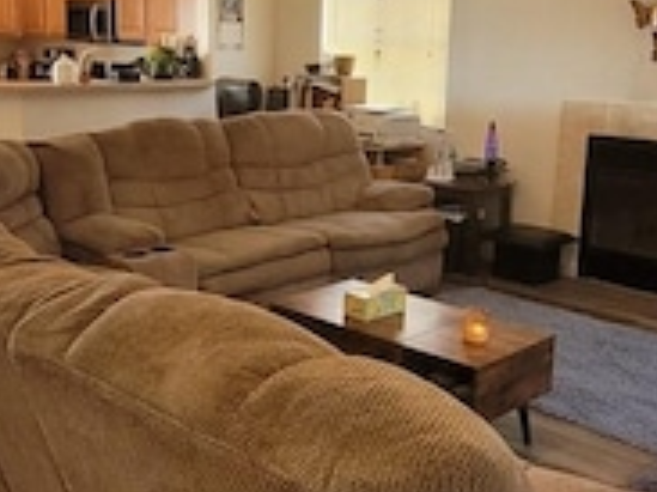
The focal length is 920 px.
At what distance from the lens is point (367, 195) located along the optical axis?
5145 millimetres

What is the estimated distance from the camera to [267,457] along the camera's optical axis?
1.14 metres

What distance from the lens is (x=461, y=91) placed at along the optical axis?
5.89 m

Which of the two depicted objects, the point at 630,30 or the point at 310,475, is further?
the point at 630,30

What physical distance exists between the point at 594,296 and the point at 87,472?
399cm

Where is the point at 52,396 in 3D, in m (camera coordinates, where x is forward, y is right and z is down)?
(1.51, -0.46, 0.25)

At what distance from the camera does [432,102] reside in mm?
6090

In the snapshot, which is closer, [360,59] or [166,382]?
[166,382]

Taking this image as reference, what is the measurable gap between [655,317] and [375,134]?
2.11 metres

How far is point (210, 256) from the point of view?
13.4 feet

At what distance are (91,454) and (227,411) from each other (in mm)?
424

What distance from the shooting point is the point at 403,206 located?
5110 millimetres

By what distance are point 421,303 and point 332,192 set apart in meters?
1.73

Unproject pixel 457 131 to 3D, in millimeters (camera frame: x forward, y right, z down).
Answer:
(5968, 831, -743)

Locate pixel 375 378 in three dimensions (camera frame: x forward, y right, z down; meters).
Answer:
(1.16, 0.06, 0.17)

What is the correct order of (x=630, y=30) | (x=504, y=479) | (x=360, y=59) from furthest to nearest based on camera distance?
(x=360, y=59) → (x=630, y=30) → (x=504, y=479)

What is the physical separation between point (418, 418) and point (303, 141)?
409 centimetres

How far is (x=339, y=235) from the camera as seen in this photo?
14.9 ft

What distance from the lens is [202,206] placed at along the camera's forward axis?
459 cm

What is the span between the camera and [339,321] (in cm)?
322

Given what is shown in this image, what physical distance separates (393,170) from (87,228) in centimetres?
236

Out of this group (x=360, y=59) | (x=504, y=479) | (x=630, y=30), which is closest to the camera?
(x=504, y=479)
